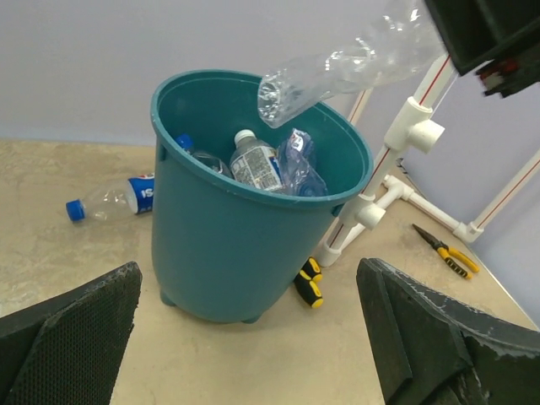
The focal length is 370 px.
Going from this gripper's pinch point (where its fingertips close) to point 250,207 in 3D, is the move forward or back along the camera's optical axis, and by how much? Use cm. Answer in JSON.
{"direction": "forward", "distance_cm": 17.1}

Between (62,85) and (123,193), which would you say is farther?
(62,85)

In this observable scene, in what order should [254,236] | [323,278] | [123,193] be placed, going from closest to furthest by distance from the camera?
[254,236]
[123,193]
[323,278]

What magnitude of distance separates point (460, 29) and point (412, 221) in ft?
2.28

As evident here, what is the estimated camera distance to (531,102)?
761 millimetres

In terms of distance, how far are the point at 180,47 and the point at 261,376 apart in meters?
0.56

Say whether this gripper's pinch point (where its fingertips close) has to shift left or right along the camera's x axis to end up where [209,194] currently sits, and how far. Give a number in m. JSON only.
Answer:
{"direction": "left", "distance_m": 0.048}

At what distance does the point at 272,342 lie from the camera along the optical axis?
51.0 cm

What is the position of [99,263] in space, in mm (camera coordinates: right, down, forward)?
(-245, 88, 521)

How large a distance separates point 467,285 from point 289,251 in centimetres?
52.9

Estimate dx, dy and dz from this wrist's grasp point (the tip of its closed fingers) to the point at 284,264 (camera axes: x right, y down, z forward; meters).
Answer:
(0.022, 0.044, 0.258)

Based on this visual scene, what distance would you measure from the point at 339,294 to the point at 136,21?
0.57 m

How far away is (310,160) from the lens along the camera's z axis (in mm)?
455

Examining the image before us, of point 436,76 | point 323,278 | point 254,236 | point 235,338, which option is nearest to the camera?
point 254,236

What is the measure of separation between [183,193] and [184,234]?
54mm

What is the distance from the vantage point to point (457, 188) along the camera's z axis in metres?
0.92

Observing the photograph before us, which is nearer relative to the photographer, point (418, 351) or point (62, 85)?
point (418, 351)

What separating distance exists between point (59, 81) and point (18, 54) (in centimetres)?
6.8

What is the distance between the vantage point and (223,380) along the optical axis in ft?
1.48

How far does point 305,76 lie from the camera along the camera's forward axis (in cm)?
30.9

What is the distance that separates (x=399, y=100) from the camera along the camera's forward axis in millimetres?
919

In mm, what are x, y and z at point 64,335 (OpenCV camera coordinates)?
(-50, 32, 88)

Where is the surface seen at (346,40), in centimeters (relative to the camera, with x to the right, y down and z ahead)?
(16.2, -34.2, 76.7)

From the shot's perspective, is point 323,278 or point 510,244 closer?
point 323,278

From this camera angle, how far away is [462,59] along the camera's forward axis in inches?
7.83

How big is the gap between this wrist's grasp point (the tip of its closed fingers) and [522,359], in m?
0.10

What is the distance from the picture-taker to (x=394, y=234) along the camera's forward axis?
780 millimetres
